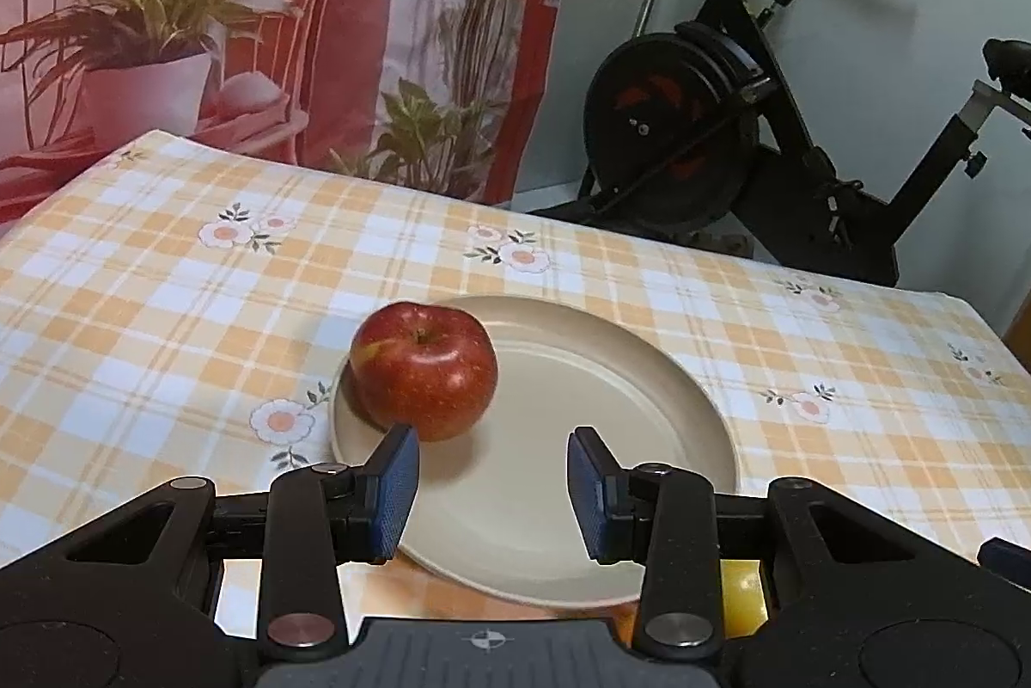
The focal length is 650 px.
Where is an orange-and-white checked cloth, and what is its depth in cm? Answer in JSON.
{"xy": [170, 316], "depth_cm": 33.4}
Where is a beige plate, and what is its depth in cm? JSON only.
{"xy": [491, 523], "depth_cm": 26.5}
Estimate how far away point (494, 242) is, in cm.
48.1
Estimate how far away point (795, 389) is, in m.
0.392
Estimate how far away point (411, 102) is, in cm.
86.3
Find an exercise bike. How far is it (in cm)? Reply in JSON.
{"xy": [676, 107], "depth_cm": 136.2}
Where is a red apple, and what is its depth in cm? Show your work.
Position in the image: (423, 364)
Edge pixels: (348, 356), (496, 386)
Apparent span = sqrt((496 - 348)**2 + (386 - 356)**2) = 151 px
Actual span ~ 6.5 cm
Depth = focal length * actual span / apparent span = 650 * 6.5 / 151 = 28.0 cm
